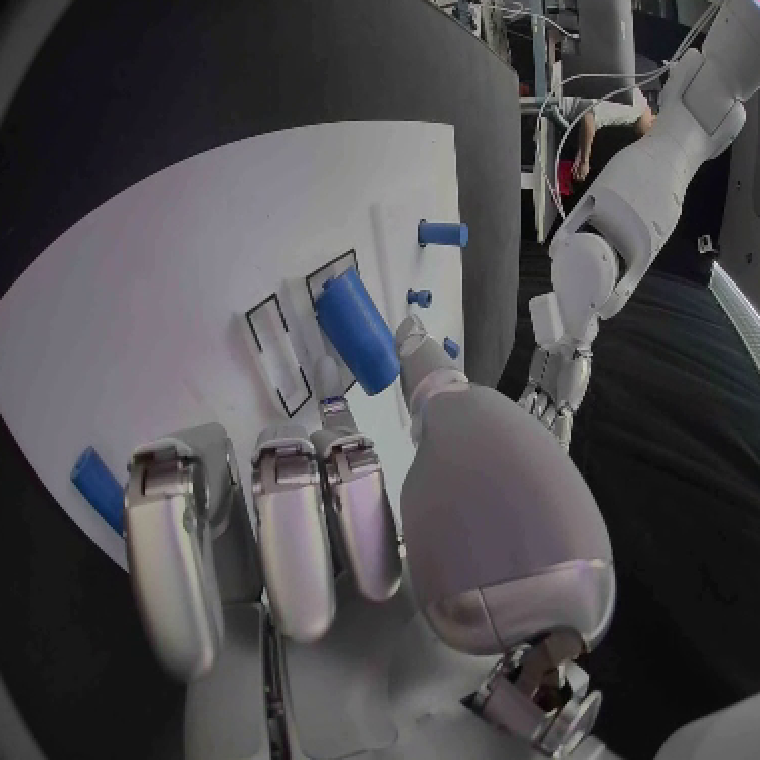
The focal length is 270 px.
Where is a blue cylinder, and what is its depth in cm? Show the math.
Pixel: (348, 314)
Edges: (335, 347), (382, 319)
Apparent size = √((382 − 335)² + (347 − 319)²) = 55 px
Actual size ≈ 3.1 cm
Distance from the camera = focal length × actual size ÷ apparent size = 270 × 3.1 ÷ 55 = 15.2 cm
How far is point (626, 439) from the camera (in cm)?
89.7
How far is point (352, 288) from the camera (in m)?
0.149
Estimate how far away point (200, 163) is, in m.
0.084
